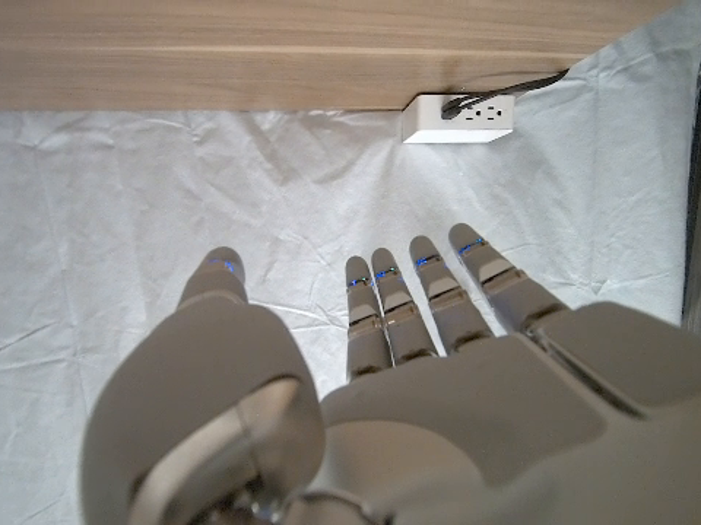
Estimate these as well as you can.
the depth at the white cloth backdrop at (x=82, y=219) in meters? 0.460 m.
Which is at less depth: the spot at (x=37, y=340) or the spot at (x=129, y=63)? The spot at (x=129, y=63).
Distance of the spot at (x=0, y=401) relative to the white cloth backdrop at (x=82, y=219) in meters? 0.292 m.
What is the distance between the camera and the spot at (x=79, y=328) in meters? 0.471 m.
How far does the camera sit from the spot at (x=447, y=225) in meters? 0.529 m.
What's the distance from my viewpoint to the spot at (x=254, y=238) in meters? 0.493 m.
What depth does the camera see the spot at (x=262, y=149) at in meters? 0.490 m.
Estimate how far from the lens the spot at (x=0, y=401) is. Answer in meters. 0.457 m.
